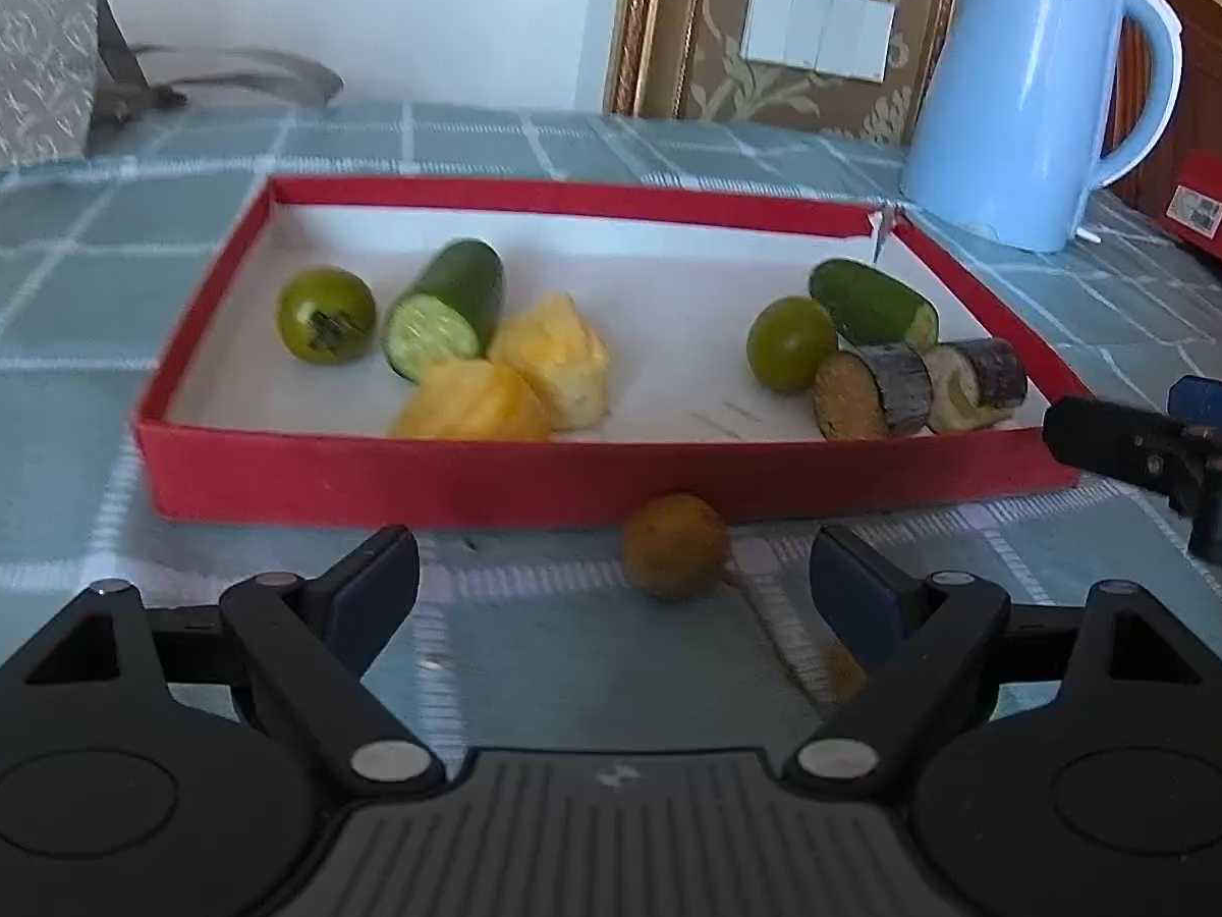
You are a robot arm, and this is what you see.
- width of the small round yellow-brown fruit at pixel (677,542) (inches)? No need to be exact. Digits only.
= 1
